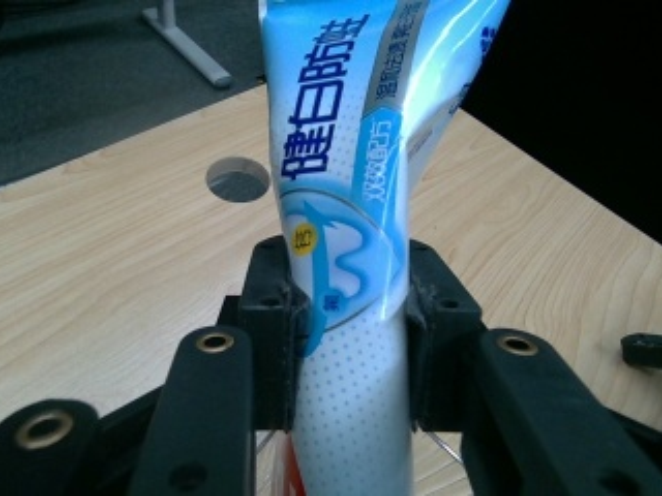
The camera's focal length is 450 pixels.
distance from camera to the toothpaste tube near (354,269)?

The z-distance from the camera to the toothpaste tube near (354,269) is 3.2 inches.

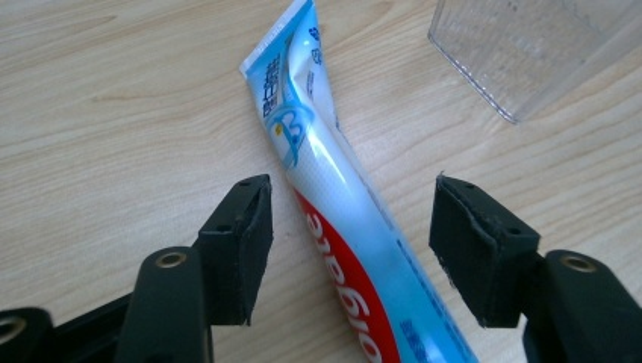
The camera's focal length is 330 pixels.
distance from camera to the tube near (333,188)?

The z-distance from the camera to the tube near (333,188) is 5.0 inches.

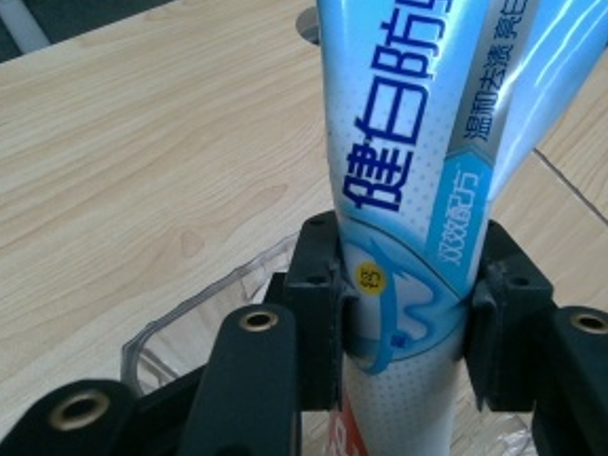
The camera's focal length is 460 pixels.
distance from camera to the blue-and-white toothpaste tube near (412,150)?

The z-distance from the camera to the blue-and-white toothpaste tube near (412,150) is 2.9 inches.

